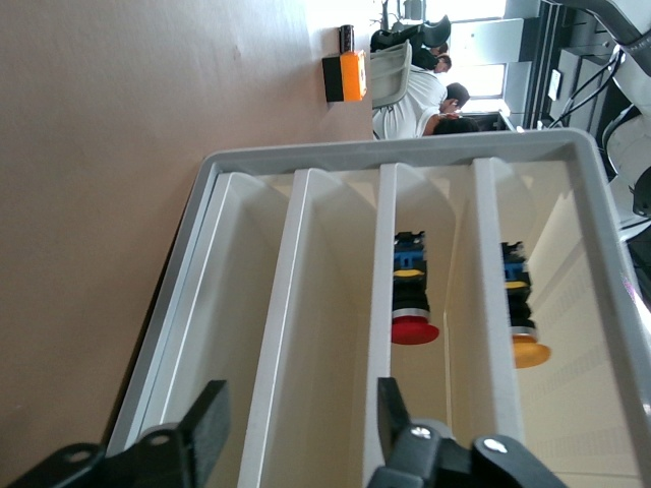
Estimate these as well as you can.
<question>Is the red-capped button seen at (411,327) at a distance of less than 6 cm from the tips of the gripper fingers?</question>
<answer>no</answer>
